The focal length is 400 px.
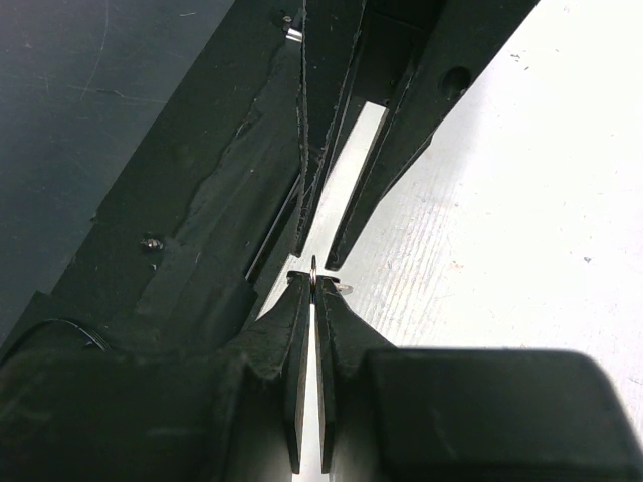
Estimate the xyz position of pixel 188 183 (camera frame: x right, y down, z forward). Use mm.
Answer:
(-109, -47, 330)

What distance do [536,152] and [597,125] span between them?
6.8cm

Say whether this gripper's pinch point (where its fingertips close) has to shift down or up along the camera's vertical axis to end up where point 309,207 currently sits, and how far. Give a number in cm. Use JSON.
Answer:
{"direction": "up", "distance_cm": 3.1}

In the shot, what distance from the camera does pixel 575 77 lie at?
1.212 ft

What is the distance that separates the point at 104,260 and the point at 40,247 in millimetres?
55

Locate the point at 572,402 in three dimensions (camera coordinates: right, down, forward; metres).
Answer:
(0.020, 0.013, 0.031)

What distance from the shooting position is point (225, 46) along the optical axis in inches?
14.45

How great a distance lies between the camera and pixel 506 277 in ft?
1.03

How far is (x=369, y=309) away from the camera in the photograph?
1.003 ft

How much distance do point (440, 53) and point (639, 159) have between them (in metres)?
0.34

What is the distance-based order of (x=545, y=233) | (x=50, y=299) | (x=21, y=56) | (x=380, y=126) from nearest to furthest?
(x=380, y=126) < (x=50, y=299) < (x=545, y=233) < (x=21, y=56)

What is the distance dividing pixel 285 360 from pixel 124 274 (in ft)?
0.90

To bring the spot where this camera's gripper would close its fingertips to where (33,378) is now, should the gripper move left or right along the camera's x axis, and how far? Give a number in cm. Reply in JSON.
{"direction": "left", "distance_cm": 2.0}

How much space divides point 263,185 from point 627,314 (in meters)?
0.31

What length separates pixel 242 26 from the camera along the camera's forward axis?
1.225 feet

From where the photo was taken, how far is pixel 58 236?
31.5 centimetres

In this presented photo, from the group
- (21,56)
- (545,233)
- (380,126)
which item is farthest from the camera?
(21,56)

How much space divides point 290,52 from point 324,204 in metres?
0.15

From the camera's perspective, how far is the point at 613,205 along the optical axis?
334 mm

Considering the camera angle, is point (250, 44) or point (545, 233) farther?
point (250, 44)

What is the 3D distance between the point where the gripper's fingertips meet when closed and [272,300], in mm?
165

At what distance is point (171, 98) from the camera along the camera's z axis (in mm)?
351

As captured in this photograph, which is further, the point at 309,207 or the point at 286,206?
the point at 286,206

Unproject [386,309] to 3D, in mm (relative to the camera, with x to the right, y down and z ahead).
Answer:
(52, 54, 306)

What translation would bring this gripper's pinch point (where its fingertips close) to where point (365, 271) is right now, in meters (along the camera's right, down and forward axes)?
(0.039, 0.007, 0.164)

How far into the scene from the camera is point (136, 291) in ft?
1.00

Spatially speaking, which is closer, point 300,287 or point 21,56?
point 300,287
